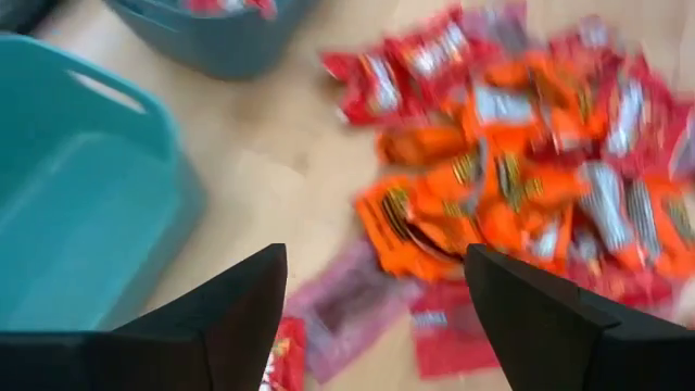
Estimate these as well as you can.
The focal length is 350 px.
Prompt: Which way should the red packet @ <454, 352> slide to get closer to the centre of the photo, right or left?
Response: left

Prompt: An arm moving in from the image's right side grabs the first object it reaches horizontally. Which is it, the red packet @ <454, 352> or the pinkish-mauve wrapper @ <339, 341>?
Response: the red packet

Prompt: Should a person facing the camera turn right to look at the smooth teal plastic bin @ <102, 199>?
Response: yes

